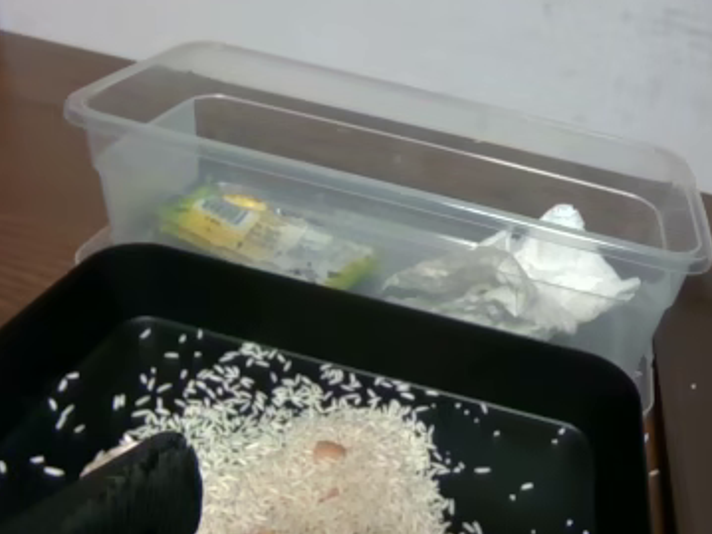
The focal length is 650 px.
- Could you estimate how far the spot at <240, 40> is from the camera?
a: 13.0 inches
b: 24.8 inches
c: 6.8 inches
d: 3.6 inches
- b
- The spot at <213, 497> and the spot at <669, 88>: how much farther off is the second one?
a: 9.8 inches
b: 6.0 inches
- a
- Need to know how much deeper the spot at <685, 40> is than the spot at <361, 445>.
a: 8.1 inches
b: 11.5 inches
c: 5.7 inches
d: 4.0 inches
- a
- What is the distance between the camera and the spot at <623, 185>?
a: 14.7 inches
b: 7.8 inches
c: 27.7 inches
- a
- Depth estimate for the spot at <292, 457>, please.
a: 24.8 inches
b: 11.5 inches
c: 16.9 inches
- b
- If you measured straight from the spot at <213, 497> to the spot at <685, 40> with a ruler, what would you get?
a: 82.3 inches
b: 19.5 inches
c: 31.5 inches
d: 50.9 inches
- b
